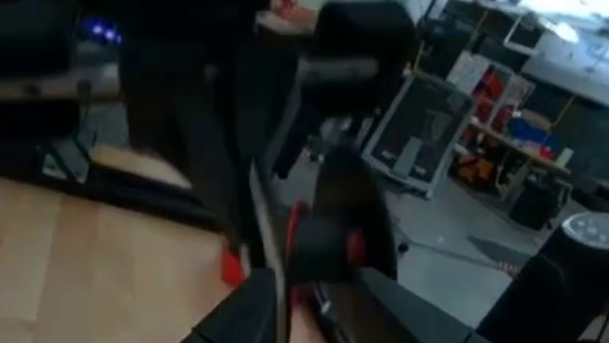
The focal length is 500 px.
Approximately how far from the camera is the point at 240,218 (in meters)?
0.17

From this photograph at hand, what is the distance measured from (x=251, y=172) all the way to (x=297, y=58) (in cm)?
5.6

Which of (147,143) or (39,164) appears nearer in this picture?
(147,143)

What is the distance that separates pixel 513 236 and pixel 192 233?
4640 millimetres

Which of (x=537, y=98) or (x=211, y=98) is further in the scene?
(x=537, y=98)

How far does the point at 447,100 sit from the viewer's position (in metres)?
3.17

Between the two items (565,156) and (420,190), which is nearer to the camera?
(420,190)

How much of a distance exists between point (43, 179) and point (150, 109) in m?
0.43

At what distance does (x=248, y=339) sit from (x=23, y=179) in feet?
1.87

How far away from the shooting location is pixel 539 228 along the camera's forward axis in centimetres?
493.1

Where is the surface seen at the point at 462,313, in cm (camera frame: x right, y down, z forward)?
(88.4, 79.8, 280.6)

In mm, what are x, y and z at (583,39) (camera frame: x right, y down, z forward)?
(2601, -1232, 4901)

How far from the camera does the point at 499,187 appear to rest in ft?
16.91

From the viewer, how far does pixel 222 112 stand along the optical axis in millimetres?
196

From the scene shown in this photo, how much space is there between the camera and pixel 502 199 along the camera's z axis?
202.19 inches

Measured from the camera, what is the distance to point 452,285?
3.07 m

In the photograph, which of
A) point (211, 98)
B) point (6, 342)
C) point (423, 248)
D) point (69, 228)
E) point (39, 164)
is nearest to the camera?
point (211, 98)

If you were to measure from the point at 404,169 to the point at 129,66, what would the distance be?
117.62 inches

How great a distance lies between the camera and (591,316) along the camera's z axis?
82.6 centimetres

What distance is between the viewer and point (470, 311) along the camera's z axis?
2872 millimetres

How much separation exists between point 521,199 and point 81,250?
512.0 centimetres

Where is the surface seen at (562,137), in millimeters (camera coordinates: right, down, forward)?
(2456, -322, 4949)

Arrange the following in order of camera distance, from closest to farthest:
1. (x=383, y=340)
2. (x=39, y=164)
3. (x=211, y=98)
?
(x=383, y=340) → (x=211, y=98) → (x=39, y=164)
